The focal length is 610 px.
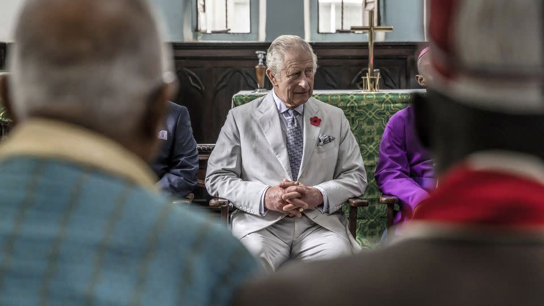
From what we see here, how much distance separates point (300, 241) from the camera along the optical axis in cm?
361

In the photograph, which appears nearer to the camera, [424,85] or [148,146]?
[148,146]

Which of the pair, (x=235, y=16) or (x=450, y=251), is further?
(x=235, y=16)

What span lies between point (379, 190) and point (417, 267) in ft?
11.2

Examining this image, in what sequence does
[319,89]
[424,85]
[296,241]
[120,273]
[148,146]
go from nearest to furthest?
[120,273] < [148,146] < [296,241] < [424,85] < [319,89]

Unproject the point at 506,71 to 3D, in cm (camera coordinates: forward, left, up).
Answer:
(71, -28, 10)

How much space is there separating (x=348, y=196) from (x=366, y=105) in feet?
3.81

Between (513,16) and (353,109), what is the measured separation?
3.95 metres

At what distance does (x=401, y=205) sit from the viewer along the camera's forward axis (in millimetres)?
3785

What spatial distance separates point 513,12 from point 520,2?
0.01 meters

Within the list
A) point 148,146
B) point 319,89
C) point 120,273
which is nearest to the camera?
point 120,273

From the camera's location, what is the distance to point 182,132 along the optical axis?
416cm

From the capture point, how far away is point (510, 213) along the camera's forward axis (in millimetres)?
698

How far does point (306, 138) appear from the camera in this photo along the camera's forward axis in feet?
12.7

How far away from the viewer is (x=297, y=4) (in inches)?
317

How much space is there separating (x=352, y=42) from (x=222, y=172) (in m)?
4.10

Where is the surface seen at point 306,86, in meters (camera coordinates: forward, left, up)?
(3.95, -0.22, 0.43)

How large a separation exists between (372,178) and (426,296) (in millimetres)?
3795

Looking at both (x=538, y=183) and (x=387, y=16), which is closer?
(x=538, y=183)

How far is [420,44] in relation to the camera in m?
7.38

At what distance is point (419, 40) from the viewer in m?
8.02

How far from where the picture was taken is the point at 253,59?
7.28 metres

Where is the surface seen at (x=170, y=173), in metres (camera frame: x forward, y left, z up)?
(4.00, 0.67, -0.13)
